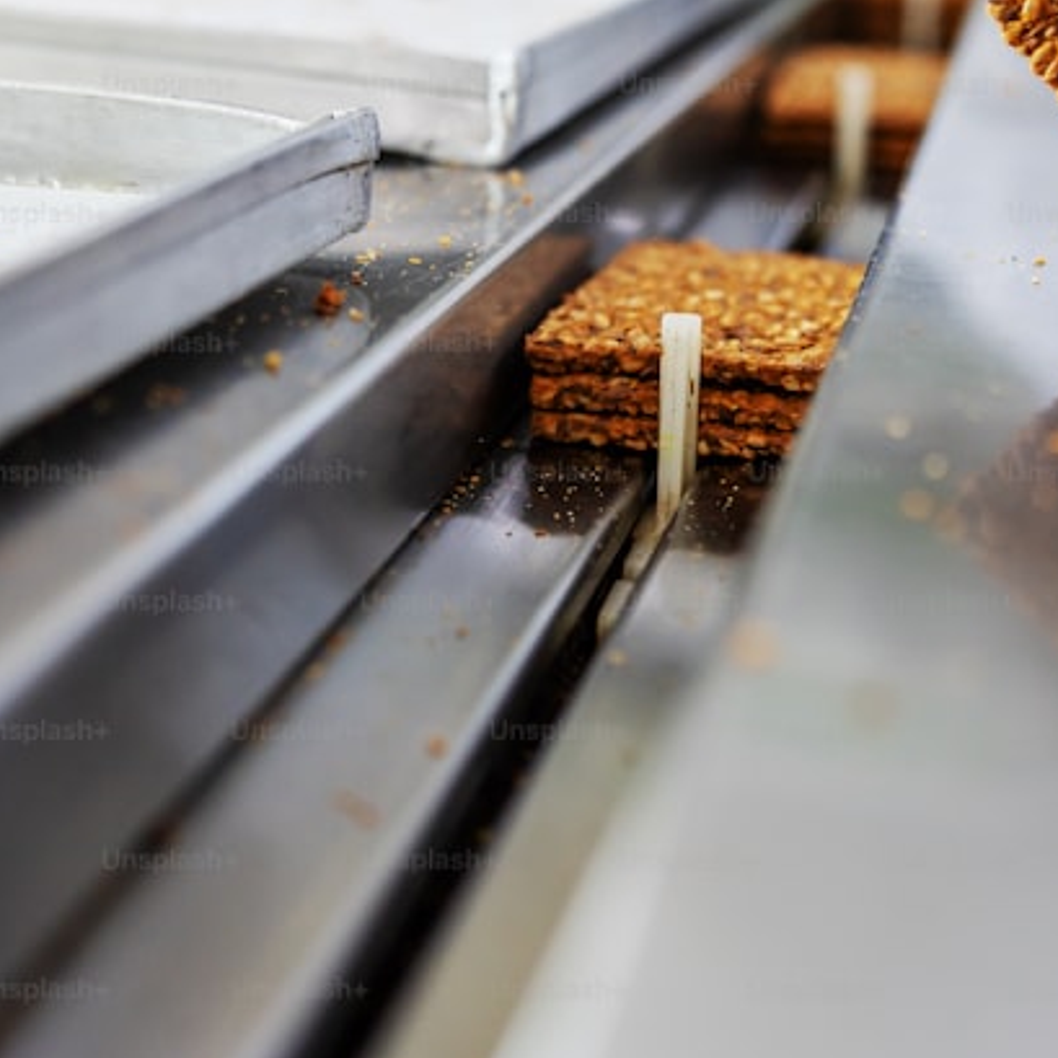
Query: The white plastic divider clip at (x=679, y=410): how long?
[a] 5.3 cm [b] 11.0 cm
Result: a
